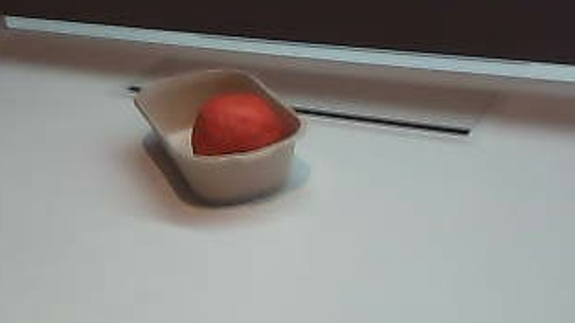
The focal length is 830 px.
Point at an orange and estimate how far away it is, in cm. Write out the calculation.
Position in the image: (241, 122)
Edge pixels: (195, 122), (298, 122)
Size in pixels = 298 − 195 = 103 px
Real size ≈ 8.3 cm
Depth = focal length × real size ÷ size in pixels = 830 × 8.3 ÷ 103 = 66.9 cm
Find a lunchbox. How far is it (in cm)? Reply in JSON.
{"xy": [230, 180], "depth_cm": 63.6}
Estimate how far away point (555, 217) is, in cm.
60.1
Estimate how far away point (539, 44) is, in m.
0.773
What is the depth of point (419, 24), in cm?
82.0
